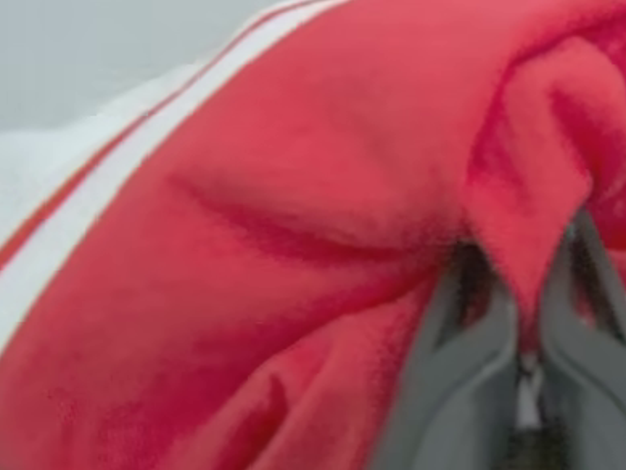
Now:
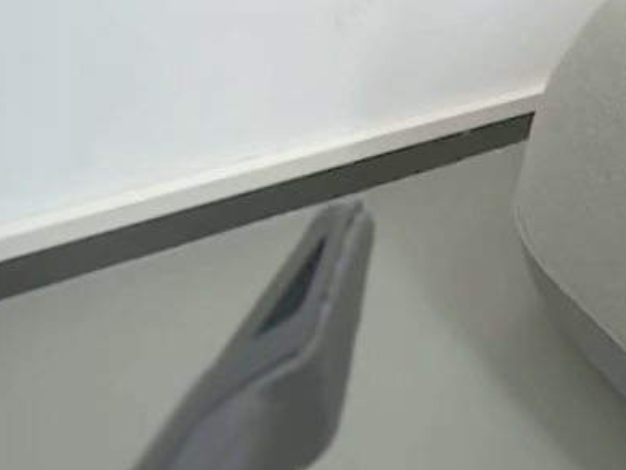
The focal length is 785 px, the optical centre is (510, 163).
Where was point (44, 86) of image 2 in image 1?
[69, 20]
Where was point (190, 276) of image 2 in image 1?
hidden
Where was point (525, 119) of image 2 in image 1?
hidden
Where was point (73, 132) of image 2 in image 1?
[100, 62]
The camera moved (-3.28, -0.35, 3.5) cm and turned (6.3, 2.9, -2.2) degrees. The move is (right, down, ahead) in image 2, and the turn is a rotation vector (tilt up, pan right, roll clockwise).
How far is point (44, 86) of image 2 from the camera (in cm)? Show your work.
Match in image 1: (69, 20)
Lens distortion: too large to triangulate
Depth ≈ 55.4 cm
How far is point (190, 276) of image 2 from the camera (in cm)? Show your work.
Match in image 1: hidden, so can't triangulate
Depth ≈ 67.6 cm
